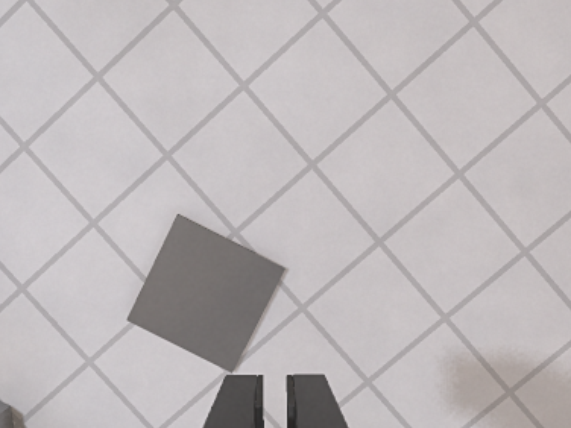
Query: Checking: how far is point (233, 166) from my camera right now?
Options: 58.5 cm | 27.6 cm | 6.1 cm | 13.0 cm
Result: 27.6 cm
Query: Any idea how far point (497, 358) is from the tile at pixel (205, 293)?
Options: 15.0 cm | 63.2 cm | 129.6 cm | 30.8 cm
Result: 15.0 cm
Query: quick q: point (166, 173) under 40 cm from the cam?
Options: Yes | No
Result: Yes
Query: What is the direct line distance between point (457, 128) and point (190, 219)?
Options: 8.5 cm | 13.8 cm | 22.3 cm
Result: 13.8 cm
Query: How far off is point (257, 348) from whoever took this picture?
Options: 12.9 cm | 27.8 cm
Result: 27.8 cm
